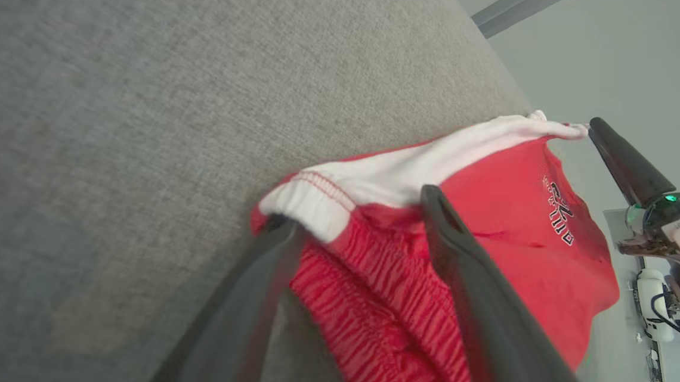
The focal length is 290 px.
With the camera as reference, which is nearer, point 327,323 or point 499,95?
point 327,323

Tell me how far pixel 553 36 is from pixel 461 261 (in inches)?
27.96

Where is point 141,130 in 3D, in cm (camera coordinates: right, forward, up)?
(-5.5, 8.1, 1.7)

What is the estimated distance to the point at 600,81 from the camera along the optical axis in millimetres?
601

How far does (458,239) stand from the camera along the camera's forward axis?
0.079 metres

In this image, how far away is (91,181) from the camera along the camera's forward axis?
7.4cm

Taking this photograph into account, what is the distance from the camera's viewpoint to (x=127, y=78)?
8.1 cm

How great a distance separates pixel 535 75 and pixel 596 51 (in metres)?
0.121

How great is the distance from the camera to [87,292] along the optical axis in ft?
0.234

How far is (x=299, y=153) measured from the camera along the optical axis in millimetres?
109

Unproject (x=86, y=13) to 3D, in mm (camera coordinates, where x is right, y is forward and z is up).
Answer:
(-69, 77, 48)

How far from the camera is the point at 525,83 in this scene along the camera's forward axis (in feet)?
2.168

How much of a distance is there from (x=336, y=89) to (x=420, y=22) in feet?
0.334

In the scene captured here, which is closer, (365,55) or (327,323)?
(327,323)

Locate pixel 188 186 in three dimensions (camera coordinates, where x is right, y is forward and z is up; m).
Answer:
(-0.044, 0.086, 0.002)

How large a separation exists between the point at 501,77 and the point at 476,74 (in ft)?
0.227

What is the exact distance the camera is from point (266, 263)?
0.075 m

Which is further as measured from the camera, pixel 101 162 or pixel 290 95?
pixel 290 95

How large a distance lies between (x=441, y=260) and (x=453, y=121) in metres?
0.123

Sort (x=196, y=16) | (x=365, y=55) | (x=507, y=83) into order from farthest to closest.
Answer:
(x=507, y=83) > (x=365, y=55) > (x=196, y=16)

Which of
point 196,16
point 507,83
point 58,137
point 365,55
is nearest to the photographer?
point 58,137

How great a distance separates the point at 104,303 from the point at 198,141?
48 mm

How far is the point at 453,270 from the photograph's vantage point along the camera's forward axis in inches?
3.02
